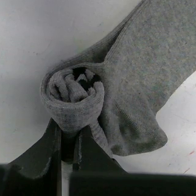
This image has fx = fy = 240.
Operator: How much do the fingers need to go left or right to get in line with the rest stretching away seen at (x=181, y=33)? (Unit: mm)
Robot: right: 73
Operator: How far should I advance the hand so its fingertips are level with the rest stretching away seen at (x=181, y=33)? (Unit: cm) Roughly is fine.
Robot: 6
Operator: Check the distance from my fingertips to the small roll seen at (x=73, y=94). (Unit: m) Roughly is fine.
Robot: 0.02
